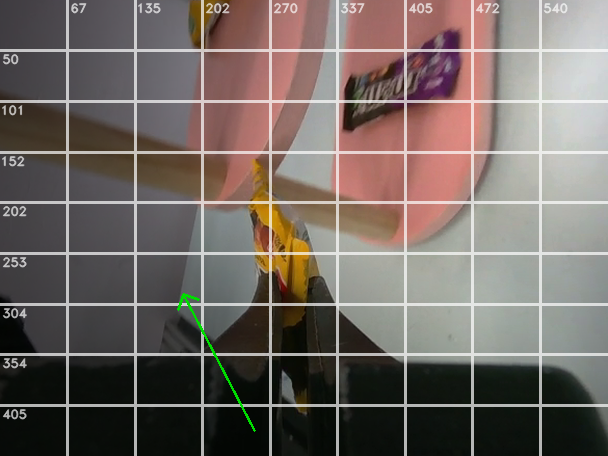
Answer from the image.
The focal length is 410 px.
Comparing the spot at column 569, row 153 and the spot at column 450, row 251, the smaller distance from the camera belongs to the spot at column 569, row 153.
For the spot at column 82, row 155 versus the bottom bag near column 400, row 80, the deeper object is the bottom bag near column 400, row 80.
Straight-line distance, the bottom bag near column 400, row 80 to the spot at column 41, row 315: 796 mm.
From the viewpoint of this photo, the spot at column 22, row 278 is 765 mm away.
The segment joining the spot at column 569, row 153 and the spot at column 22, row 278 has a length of 883 mm.
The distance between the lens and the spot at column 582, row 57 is 282 mm.
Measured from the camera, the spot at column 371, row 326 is 397 mm away.
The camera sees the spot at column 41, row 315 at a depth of 785 mm.
